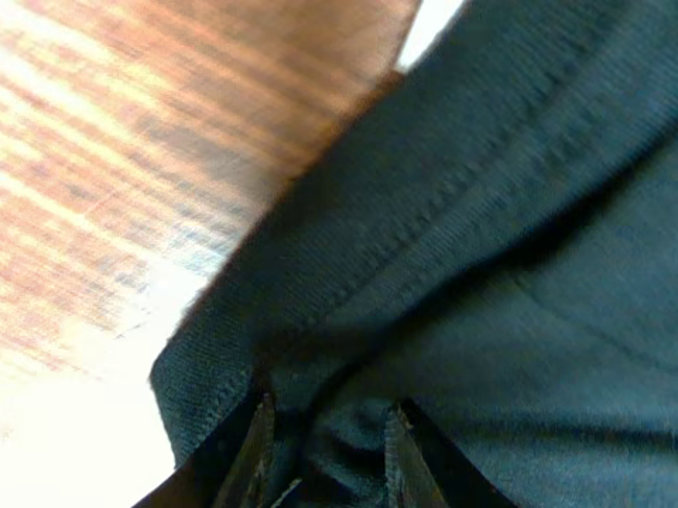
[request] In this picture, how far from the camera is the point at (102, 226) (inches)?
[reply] 3.4in
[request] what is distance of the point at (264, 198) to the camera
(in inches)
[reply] 3.2in
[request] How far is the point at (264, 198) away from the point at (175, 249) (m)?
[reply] 0.021m
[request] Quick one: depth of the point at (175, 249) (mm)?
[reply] 87mm
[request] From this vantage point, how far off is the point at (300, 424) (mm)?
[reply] 98mm
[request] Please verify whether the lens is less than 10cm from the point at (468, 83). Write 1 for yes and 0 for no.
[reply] 1
